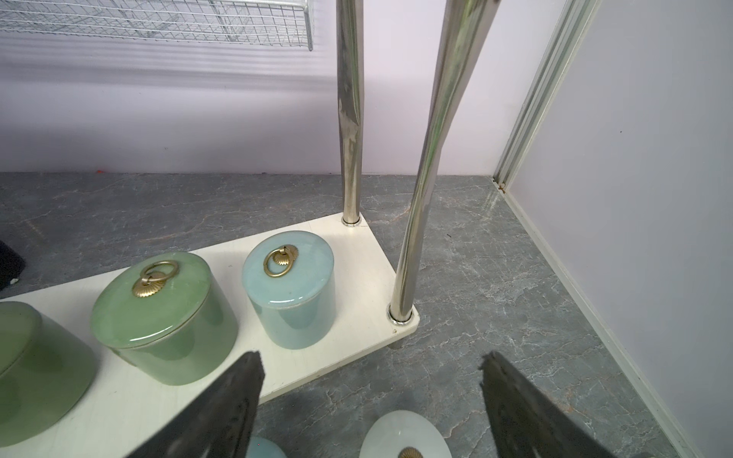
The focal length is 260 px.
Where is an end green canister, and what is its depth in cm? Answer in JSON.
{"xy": [164, 320], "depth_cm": 18.9}
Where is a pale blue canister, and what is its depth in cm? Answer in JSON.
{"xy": [288, 283], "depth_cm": 21.3}
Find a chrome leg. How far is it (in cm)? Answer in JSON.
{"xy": [451, 80], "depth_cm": 13.2}
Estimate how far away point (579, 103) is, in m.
0.447
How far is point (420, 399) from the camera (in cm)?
29.8
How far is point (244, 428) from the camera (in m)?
0.085
